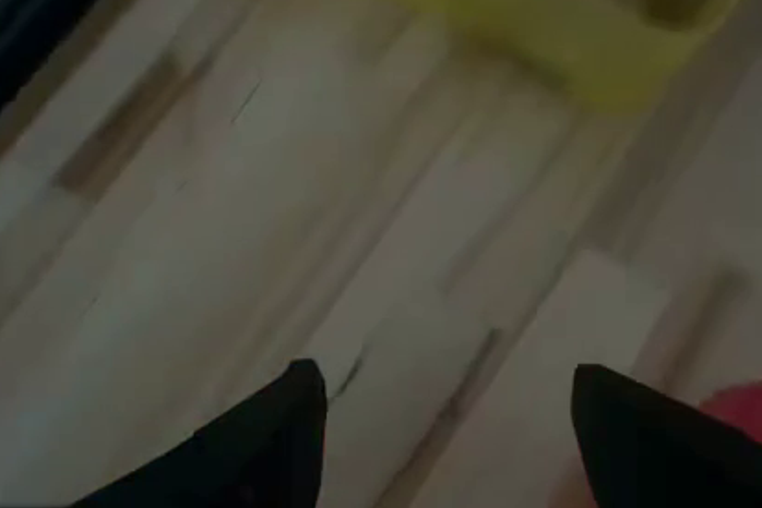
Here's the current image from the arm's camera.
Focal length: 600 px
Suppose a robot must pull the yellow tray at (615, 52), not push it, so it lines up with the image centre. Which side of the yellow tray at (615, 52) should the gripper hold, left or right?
left
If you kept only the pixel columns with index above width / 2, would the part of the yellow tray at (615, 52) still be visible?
yes
